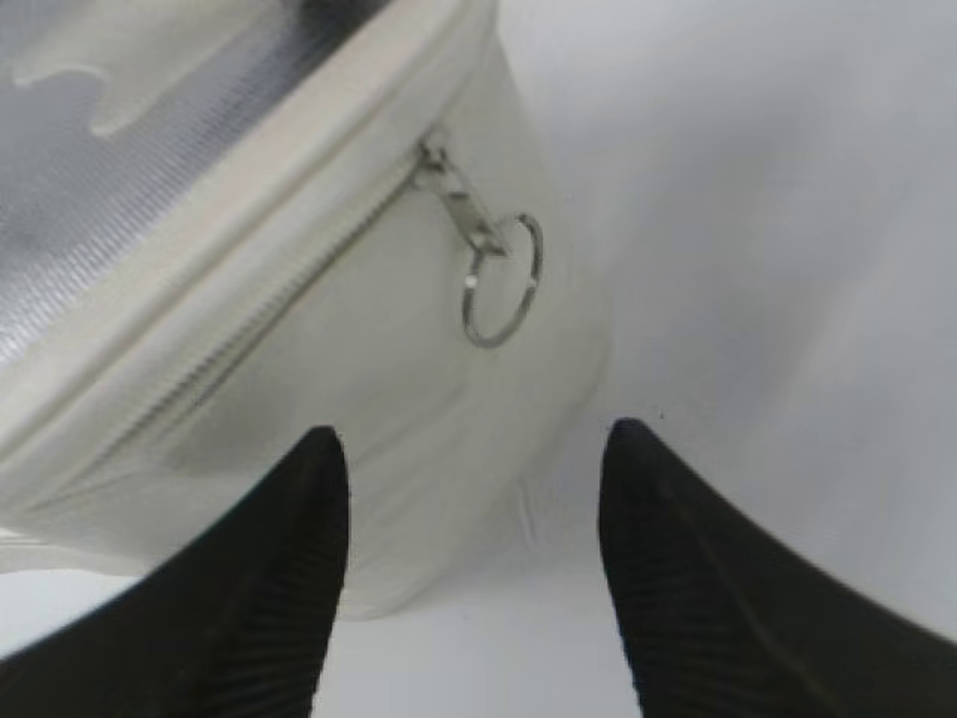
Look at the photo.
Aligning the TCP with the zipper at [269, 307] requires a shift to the left.
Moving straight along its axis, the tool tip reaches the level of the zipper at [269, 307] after 0.3 inches.
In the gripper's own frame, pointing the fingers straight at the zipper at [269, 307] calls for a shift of 1.3 inches left and 1.1 inches up.
